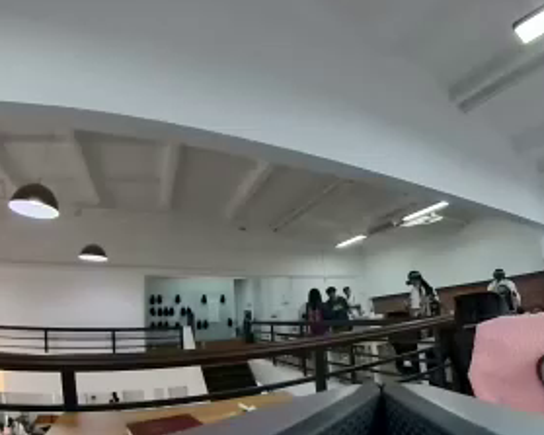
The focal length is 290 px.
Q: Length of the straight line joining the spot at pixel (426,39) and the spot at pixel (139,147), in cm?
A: 389
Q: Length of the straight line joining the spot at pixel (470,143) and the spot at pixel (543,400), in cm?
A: 347
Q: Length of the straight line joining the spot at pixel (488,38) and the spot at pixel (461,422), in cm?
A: 338
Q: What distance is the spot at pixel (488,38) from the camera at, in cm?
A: 212
